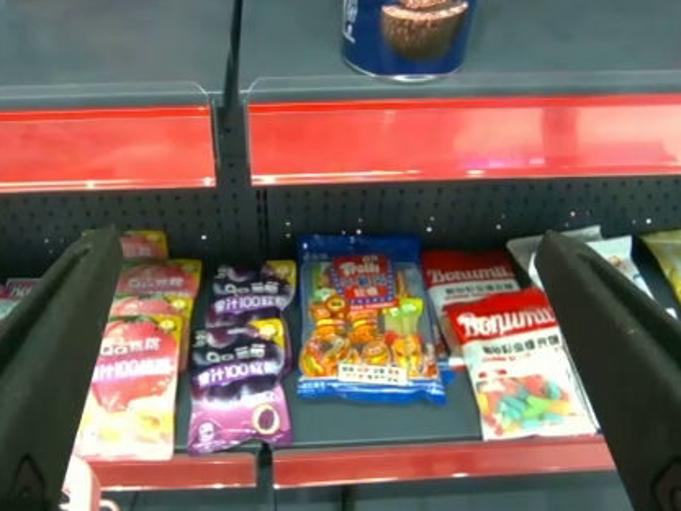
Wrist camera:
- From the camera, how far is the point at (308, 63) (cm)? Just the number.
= 27.3
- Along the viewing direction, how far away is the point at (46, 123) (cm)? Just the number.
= 24.3
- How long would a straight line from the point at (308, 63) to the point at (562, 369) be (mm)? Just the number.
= 484
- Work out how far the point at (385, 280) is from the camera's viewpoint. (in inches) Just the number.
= 26.6
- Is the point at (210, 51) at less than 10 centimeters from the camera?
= no
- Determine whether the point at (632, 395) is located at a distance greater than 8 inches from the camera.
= no
